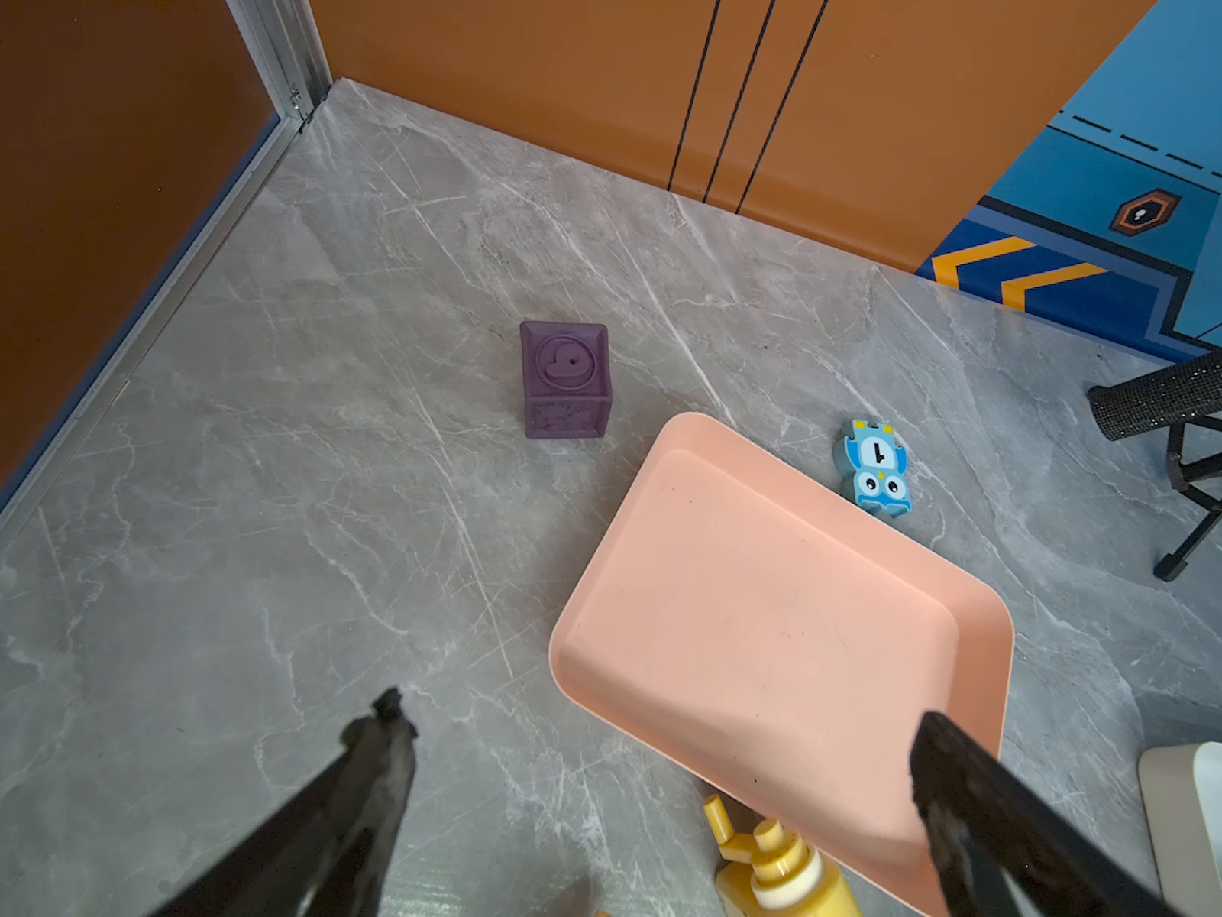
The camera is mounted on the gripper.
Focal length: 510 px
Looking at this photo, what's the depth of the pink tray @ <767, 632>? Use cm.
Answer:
Looks like 34.3 cm.
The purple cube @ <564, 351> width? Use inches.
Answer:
My estimate is 2.1 in.
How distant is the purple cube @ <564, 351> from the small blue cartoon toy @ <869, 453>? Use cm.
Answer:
Best guess: 24.0 cm.
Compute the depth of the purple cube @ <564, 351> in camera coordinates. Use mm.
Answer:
Its depth is about 328 mm.
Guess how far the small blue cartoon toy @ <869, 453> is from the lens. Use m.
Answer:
About 0.395 m from the camera.
